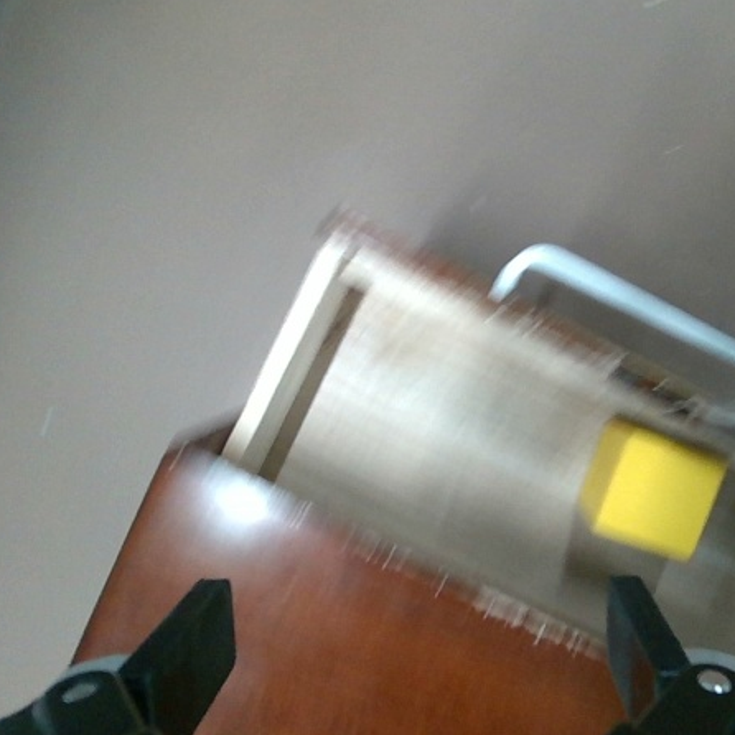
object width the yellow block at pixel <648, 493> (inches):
2.3
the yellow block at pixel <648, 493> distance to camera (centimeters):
30.3
